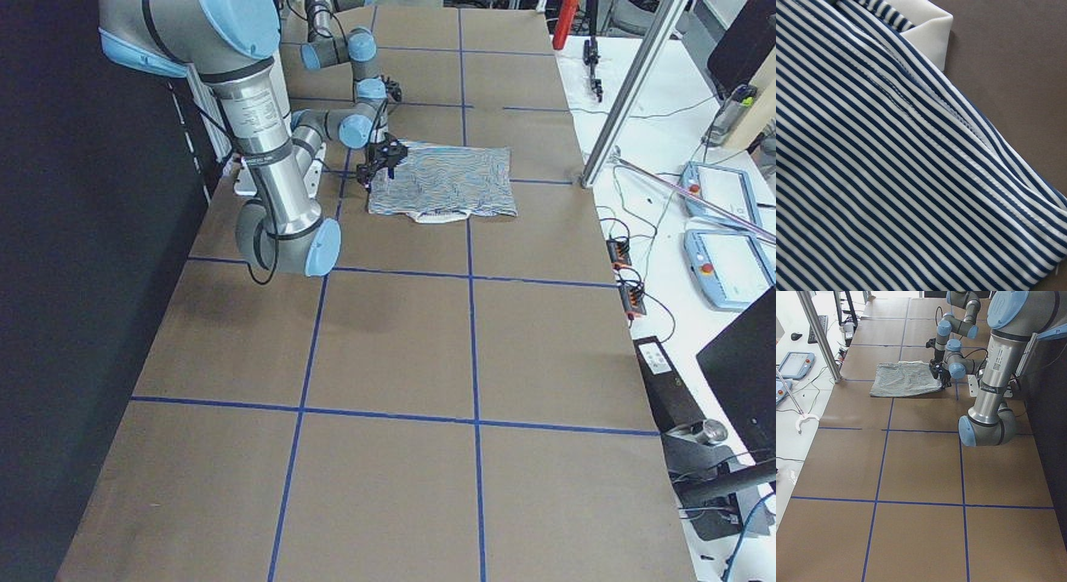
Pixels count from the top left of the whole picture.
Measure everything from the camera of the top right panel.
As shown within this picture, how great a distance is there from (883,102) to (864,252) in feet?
0.31

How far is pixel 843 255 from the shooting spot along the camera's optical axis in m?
0.17

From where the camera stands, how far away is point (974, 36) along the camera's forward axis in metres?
0.19

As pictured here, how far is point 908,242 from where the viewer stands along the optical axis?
17.0 cm

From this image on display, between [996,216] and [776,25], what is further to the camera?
[776,25]

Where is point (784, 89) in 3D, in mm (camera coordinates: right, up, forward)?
(-88, 36, 184)

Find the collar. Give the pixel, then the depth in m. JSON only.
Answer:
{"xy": [928, 33], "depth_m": 0.172}

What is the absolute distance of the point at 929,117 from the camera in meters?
0.17

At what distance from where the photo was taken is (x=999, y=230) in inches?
6.51

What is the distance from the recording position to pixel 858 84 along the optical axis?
18.1 centimetres

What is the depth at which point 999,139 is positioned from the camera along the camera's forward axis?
175 millimetres

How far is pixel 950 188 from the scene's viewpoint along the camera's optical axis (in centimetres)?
17.1

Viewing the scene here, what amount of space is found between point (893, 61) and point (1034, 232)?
135mm

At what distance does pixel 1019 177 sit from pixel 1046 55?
83mm

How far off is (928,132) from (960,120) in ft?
0.07

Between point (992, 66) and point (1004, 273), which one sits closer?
point (1004, 273)

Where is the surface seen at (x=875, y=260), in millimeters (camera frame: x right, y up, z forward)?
(-28, -70, 170)
